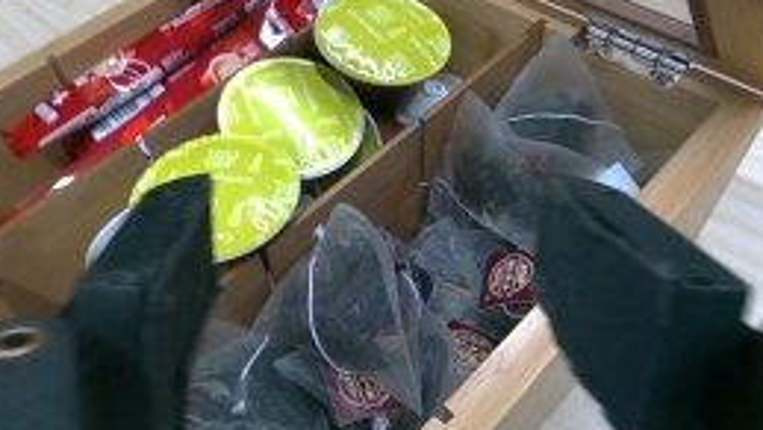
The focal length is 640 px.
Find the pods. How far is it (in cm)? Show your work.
Position in the image: (287, 113)
Endpoints: (232, 76), (358, 148)
Size in the image = √((358 - 232)² + (148 - 76)²) = 145 px
Real size ≈ 5.4 cm
Distance from the camera = focal length × real size / size in the image = 640 × 5.4 / 145 = 23.8 cm
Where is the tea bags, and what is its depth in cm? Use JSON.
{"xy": [360, 310], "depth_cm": 16.8}
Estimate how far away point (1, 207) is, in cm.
28.0
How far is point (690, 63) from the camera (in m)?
0.211
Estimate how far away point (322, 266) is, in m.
0.175
